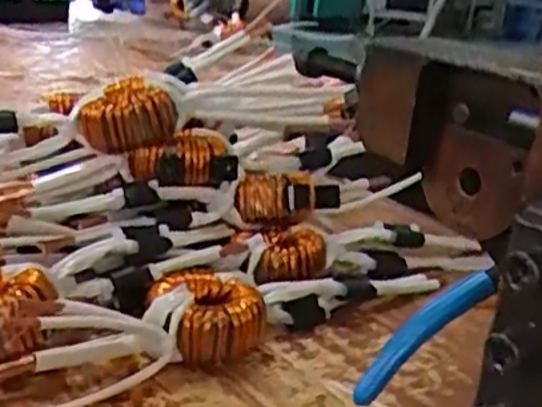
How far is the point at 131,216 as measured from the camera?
60.0 centimetres

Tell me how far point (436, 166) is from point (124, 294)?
33.0cm

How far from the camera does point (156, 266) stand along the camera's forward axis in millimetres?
575

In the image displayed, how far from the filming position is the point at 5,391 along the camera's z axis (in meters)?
0.48

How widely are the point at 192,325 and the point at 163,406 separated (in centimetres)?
5.6

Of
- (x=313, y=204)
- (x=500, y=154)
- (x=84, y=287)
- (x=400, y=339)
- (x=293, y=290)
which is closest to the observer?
(x=500, y=154)

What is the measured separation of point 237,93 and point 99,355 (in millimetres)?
278

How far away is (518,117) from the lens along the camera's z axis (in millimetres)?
242

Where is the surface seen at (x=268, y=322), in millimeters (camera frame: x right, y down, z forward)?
(-2, 88, 599)

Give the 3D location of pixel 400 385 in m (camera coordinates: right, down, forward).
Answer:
(0.087, 0.123, 0.547)

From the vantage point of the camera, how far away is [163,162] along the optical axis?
2.106ft

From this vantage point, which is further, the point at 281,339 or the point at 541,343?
the point at 281,339

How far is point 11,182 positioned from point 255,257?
0.20 metres

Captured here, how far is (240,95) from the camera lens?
702 mm

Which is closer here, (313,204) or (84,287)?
(84,287)

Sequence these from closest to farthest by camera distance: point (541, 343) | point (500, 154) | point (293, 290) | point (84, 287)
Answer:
point (541, 343) < point (500, 154) < point (84, 287) < point (293, 290)

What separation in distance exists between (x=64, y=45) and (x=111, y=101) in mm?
1105

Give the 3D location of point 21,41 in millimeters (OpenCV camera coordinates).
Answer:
(-509, -331, 1650)

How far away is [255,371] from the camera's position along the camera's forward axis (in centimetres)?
54.2

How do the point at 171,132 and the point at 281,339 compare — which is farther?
the point at 171,132

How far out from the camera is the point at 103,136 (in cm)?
67.5

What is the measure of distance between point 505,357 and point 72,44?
1.65m

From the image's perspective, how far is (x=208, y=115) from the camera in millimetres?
685
